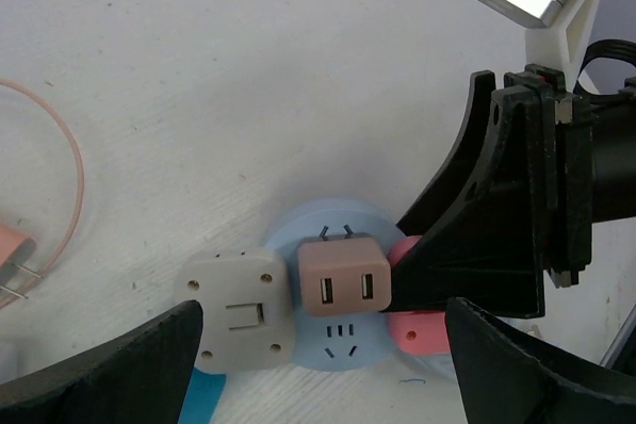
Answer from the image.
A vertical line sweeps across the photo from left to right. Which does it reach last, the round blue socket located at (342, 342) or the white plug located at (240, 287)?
The round blue socket
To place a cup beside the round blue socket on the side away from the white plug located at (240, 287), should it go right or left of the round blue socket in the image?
Right
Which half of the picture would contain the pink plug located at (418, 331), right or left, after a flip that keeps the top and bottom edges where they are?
Left
